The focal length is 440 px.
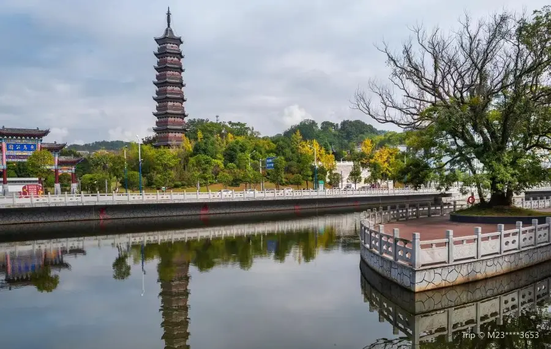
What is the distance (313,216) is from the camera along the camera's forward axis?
42656mm

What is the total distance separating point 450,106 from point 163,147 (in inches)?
2091

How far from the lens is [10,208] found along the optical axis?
35.4 m

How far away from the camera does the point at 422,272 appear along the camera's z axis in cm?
1288

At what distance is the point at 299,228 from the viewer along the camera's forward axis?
3378 cm

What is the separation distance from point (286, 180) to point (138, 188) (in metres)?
22.7

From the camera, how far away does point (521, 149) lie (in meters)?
23.0

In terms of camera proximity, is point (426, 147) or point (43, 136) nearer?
point (426, 147)

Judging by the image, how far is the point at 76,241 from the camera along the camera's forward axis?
93.4ft

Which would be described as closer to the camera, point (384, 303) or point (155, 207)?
point (384, 303)

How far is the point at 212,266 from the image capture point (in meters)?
19.8

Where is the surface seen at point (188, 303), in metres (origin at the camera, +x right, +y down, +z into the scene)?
(-2.78, 4.13, 14.03)

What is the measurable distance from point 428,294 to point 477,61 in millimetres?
14696

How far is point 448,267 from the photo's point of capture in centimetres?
1334

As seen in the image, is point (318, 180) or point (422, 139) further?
point (318, 180)

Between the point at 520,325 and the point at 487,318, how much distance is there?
2.74 feet

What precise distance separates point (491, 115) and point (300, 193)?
26.8 meters

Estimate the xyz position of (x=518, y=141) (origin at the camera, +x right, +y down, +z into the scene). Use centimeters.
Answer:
(1310, -176, 2366)

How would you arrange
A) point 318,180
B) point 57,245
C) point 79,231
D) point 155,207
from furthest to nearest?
point 318,180
point 155,207
point 79,231
point 57,245

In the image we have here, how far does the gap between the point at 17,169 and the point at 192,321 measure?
217 ft

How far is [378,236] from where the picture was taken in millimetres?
15484

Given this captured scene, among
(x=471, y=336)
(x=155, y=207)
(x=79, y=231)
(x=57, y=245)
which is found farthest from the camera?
(x=155, y=207)

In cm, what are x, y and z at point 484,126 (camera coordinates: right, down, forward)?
(1100, -253, 2312)
